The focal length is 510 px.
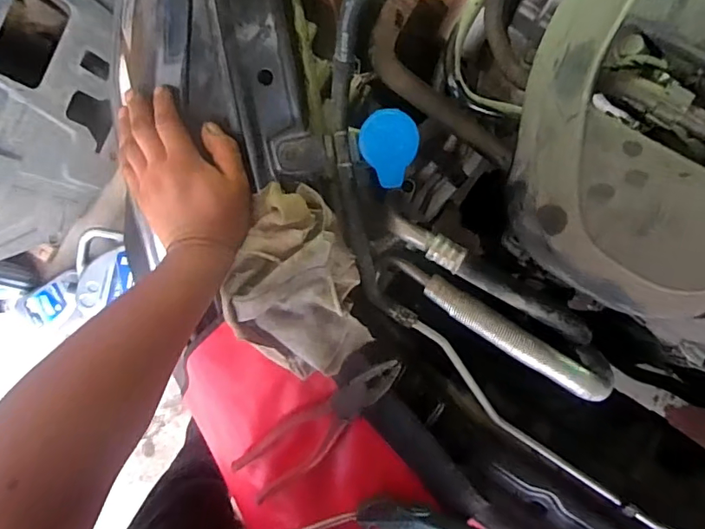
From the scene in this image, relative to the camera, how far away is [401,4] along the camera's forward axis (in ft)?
1.450

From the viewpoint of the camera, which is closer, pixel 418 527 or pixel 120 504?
pixel 418 527

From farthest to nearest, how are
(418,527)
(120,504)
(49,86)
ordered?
1. (120,504)
2. (49,86)
3. (418,527)

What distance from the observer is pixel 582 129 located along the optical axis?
13.57 inches

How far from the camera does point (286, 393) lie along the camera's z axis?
0.493 meters

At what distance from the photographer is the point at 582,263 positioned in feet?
1.239

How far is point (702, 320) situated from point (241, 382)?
39.8 cm

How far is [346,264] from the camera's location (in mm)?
446

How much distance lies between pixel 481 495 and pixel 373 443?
11.4 cm

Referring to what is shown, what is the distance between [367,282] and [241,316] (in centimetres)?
11.9

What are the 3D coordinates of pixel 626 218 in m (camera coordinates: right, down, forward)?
(0.190, -0.032, 0.353)

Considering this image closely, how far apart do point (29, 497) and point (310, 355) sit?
0.798ft

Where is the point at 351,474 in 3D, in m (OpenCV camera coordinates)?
(-0.001, 0.207, 0.497)

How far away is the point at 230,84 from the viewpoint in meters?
0.429

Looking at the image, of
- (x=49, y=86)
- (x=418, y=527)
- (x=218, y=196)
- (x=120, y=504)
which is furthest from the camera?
(x=120, y=504)

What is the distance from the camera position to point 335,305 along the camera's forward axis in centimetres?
44.7

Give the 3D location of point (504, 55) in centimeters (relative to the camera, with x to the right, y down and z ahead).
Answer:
(12.2, -16.8, 40.8)

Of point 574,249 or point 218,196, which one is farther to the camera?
point 218,196

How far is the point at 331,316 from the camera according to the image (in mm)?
463

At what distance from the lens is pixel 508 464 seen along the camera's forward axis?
0.492 metres

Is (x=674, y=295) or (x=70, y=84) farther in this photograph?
(x=70, y=84)

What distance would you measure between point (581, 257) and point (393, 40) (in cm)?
24.9

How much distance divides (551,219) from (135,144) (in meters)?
0.351
